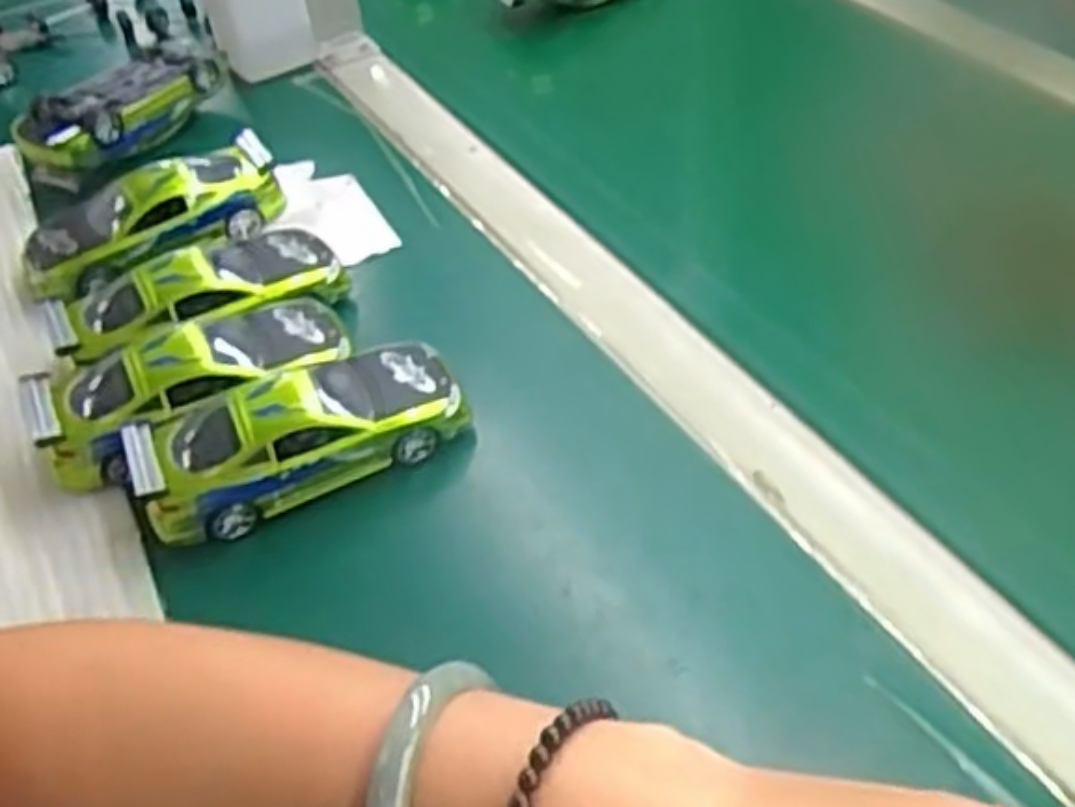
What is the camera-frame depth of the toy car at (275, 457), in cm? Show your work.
Edge pixels: (136, 502), (461, 385)
Actual span across the line of sight ≈ 14.4 cm
Span in the image = √((461 - 136)² + (502 - 385)²) = 345 px
Focal length ≈ 1100 px
Distance from the camera = focal length · actual span / span in the image = 1100 · 14.4 / 345 = 45.9 cm
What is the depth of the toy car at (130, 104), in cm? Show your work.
Edge pixels: (20, 156), (222, 72)
Actual span across the line of sight ≈ 13.3 cm
Span in the image = √((222 - 20)² + (156 - 72)²) = 219 px
Distance from the camera = focal length · actual span / span in the image = 1100 · 13.3 / 219 = 66.8 cm
